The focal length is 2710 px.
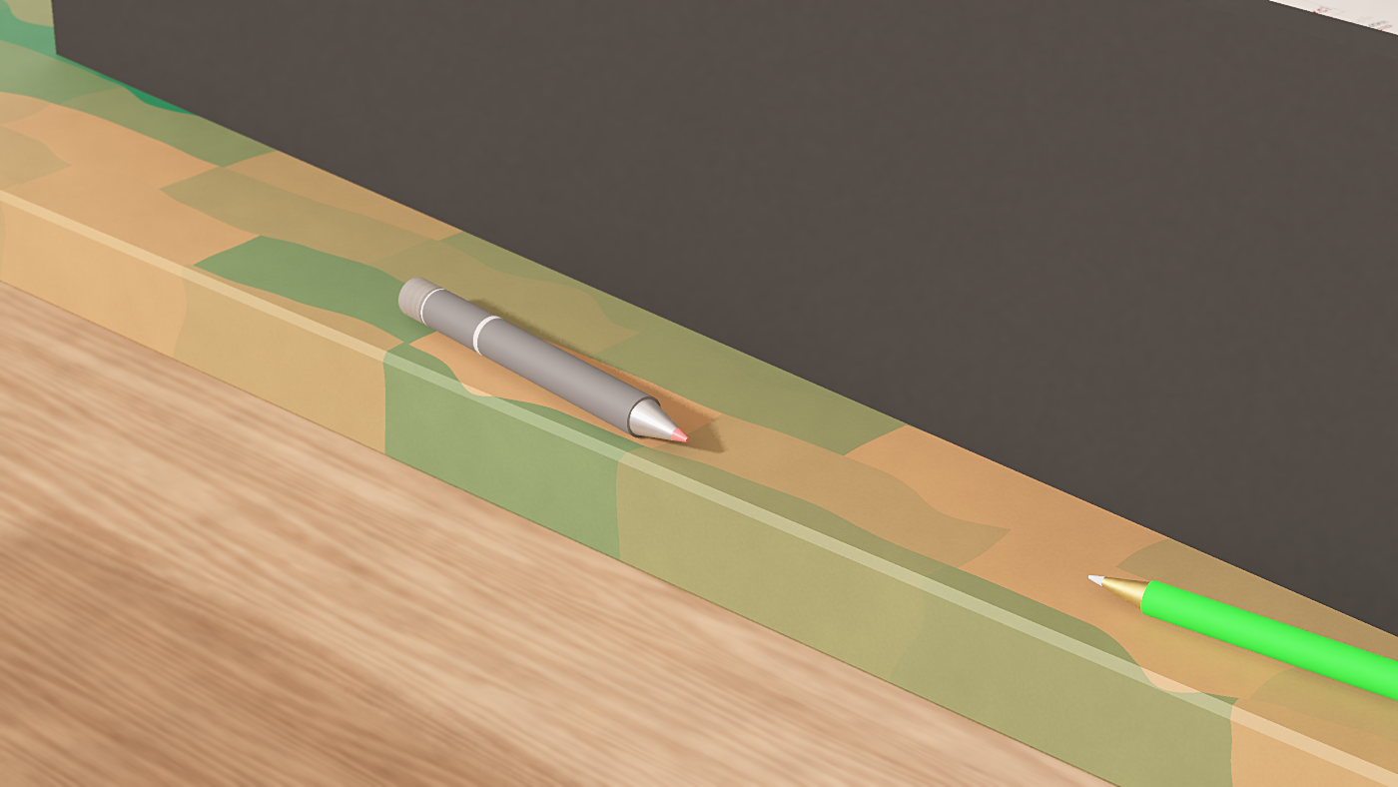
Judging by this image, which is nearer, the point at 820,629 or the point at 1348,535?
the point at 1348,535

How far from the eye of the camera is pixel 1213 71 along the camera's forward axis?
549 millimetres

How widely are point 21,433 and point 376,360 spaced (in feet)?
6.281

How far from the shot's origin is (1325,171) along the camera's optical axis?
1.759 feet

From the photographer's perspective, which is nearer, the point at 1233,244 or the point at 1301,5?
the point at 1233,244

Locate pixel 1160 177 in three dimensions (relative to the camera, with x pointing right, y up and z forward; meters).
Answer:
(0.097, 0.045, 0.567)

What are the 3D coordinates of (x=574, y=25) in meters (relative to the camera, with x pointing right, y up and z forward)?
(-0.032, 0.094, 0.691)

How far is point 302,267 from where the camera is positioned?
0.727 m

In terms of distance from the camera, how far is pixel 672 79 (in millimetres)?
670

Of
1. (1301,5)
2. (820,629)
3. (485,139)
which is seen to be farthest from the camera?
(1301,5)

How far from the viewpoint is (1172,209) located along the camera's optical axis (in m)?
0.567

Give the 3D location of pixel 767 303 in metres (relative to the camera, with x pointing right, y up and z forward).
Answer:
(0.017, 0.022, 0.668)

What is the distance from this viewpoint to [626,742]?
2.051 m

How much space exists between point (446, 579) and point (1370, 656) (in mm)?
1776

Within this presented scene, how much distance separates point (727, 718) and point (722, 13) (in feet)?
4.835

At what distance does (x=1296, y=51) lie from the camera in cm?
53.3

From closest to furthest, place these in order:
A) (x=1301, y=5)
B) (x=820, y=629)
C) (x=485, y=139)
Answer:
(x=820, y=629) → (x=485, y=139) → (x=1301, y=5)

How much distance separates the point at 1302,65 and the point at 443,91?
28.0 centimetres

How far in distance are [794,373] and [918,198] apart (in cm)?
6.8

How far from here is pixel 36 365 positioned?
2.650 m

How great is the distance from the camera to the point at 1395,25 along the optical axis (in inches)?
34.00

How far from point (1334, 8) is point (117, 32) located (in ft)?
1.282

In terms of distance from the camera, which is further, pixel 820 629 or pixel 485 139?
pixel 485 139
